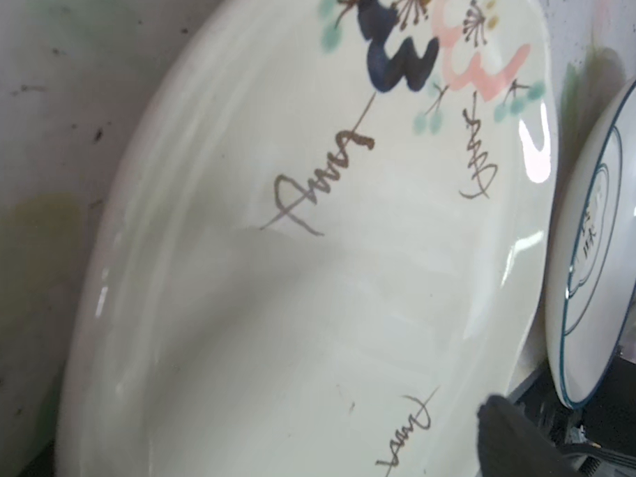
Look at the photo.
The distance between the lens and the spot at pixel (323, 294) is 13 centimetres.
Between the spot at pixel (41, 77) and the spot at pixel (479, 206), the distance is 15 centimetres.
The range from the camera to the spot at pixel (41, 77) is 7 centimetres.
